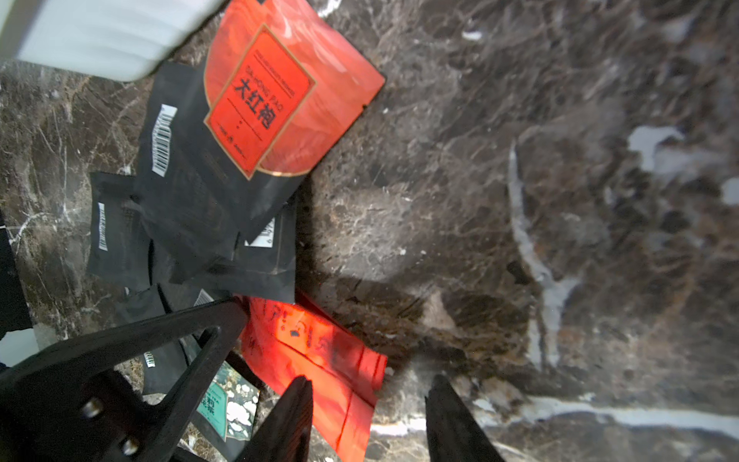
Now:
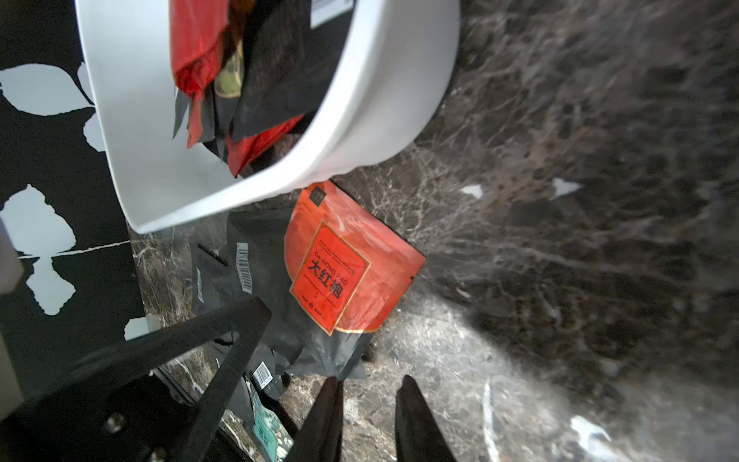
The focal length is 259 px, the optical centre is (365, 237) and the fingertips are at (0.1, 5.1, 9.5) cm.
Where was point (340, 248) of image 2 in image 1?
[281, 62]
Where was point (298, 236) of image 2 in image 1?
[228, 46]
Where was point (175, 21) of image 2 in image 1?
out of view
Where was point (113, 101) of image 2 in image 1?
out of view
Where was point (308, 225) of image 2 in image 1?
[243, 31]
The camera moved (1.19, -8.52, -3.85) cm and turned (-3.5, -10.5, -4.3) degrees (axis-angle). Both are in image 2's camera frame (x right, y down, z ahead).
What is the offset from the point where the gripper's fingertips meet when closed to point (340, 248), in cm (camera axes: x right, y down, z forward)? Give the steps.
Same point in image 1: (281, 62)
Lens distortion: small
Without the rotation = (281, 62) rotated by (3.5, 10.5, 4.3) degrees = (342, 41)
Shift in y = 41 − 248 = -207 px
Pixels from centre = 41 − 237 = -196 px
Depth = (focal length × move down − pixels from centre × move ahead) ÷ shift = (259 × (-8.52) − (-196) × (-3.85)) ÷ (-207) = (-2206.68 − 754.6) ÷ (-207) = -2961.28 ÷ (-207) = 14.3 cm
Right of the camera = (x − centre x) × depth ÷ focal length = (340 − 365) × 14.3 ÷ 259 = -1.4 cm
Down from the camera = (y − centre y) × depth ÷ focal length = (248 − 237) × 14.3 ÷ 259 = 0.6 cm
Offset = (right, down, depth) − fingertips = (-1.4, 0.6, 14.3) − (0.1, 5.1, 9.5) = (-1.5, -4.5, 4.8) cm
Between the fingers? no
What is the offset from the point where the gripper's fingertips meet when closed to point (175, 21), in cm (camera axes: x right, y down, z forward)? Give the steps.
Same point in image 1: out of view, so can't triangulate
Depth ≈ 11.4 cm
Right of the camera ≈ -8.4 cm
Down from the camera ≈ -8.9 cm
Offset = (right, down, depth) − fingertips = (-8.4, -8.9, 11.4) − (0.1, 5.1, 9.5) = (-8.5, -14.0, 1.9) cm
Between the fingers? no
